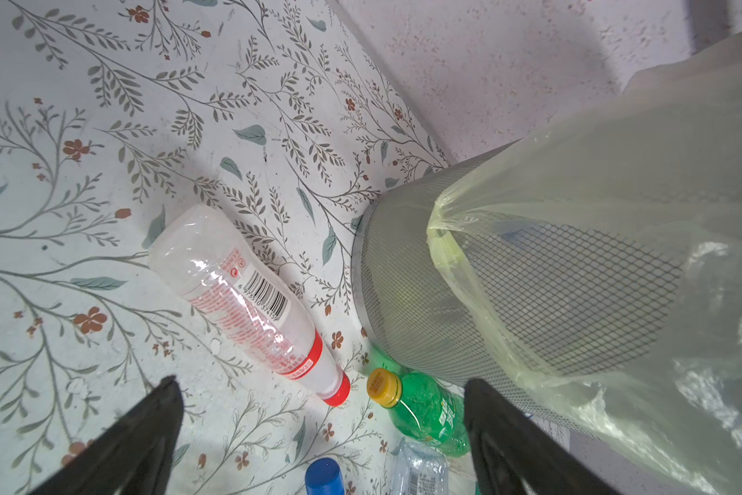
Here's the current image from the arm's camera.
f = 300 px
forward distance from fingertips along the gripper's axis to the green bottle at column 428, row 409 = 13 centimetres
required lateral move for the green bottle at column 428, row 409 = right
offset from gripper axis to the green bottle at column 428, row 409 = right by 10 centimetres, then down by 20 centimetres
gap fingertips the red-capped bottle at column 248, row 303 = 11 centimetres
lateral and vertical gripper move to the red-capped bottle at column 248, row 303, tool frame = left by 5 centimetres, then down by 4 centimetres
